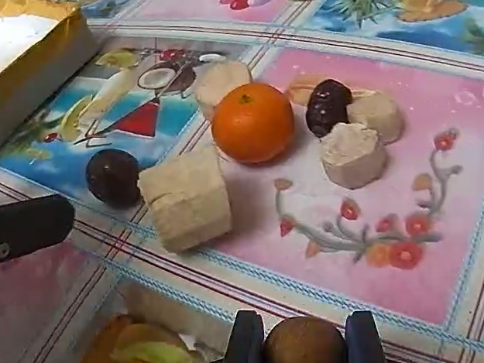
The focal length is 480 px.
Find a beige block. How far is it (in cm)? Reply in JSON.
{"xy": [183, 190], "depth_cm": 16.0}
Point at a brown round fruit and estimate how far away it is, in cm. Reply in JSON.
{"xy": [303, 350], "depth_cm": 10.6}
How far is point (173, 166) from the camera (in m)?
0.166
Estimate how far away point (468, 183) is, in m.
0.181
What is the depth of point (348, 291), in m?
0.162
